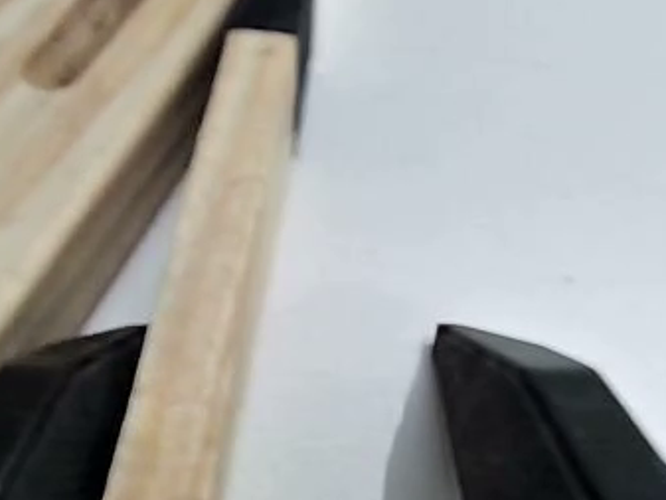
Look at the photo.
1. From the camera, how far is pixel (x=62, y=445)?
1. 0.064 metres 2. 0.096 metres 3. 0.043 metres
1
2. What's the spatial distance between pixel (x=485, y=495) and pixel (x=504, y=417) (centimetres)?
1.2 centimetres
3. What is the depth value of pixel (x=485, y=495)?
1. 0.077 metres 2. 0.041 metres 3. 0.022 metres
1
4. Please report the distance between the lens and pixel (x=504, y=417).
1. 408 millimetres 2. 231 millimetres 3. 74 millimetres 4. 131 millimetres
3
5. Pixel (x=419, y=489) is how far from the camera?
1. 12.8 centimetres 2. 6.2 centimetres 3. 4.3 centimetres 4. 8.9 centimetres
4
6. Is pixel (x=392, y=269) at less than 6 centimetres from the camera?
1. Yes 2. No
2
